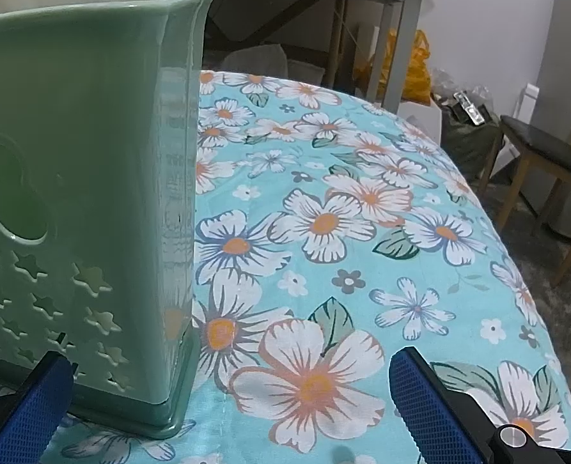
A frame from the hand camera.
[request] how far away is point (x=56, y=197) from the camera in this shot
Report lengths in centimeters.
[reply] Close to 7.8 cm.
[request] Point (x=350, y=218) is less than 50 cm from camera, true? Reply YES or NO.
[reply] YES
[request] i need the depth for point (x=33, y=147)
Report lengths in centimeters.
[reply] Its depth is about 7.2 cm.
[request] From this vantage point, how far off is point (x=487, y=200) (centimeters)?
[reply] That's 167.4 cm.
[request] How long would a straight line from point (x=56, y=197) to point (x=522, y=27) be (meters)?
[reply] Roughly 2.206 m.
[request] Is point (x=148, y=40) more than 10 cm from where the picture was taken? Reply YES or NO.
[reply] NO
